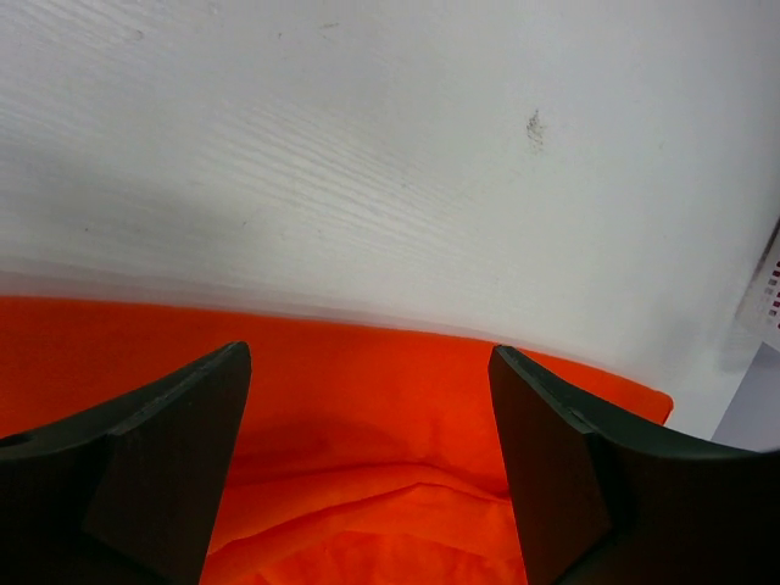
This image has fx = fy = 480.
Operator: In gripper-forward terms, how far away is the orange cloth located at <367, 478> from the tips? A rough figure will do. Answer in a sentence.
Robot: The approach-axis offset between the TCP and the orange cloth located at <367, 478> is 1 cm.
